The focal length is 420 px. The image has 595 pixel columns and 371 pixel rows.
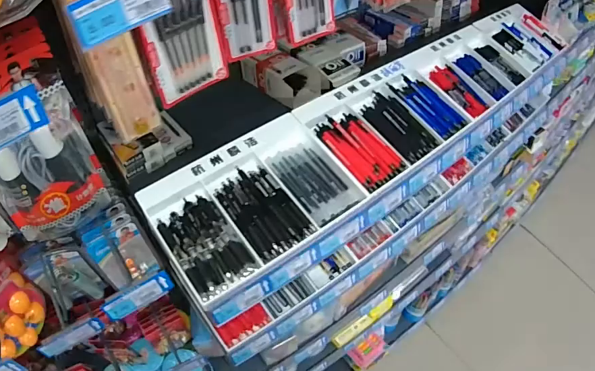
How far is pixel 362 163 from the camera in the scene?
2.186ft

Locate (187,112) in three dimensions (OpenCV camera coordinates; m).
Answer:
(-0.221, -0.150, 0.808)

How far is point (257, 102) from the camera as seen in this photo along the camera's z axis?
0.889 metres

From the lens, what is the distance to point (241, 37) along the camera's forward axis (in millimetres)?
549

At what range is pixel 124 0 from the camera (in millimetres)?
276

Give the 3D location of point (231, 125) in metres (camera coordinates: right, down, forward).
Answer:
(-0.132, -0.122, 0.826)

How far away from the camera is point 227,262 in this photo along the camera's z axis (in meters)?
0.577

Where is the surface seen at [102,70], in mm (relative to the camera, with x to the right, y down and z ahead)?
(-214, -130, 411)

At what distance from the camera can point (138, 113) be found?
1.547ft

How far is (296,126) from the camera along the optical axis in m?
0.702

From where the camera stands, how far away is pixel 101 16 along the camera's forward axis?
0.889 ft

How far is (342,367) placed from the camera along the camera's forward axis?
4.483 ft
